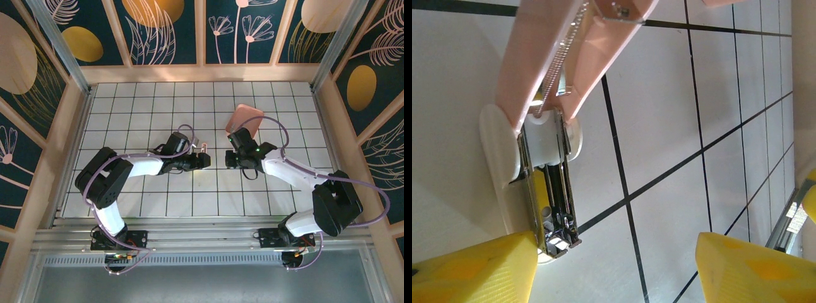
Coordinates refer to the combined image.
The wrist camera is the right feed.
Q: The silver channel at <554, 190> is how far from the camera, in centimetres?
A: About 9.1 centimetres
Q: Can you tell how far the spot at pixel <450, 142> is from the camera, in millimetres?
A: About 84 millimetres
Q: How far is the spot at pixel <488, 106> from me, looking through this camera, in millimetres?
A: About 83 millimetres
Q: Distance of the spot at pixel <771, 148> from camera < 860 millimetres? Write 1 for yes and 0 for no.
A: 1
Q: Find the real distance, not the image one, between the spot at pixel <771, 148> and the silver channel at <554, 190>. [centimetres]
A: About 38.4 centimetres
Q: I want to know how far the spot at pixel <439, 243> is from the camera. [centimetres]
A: About 8.3 centimetres
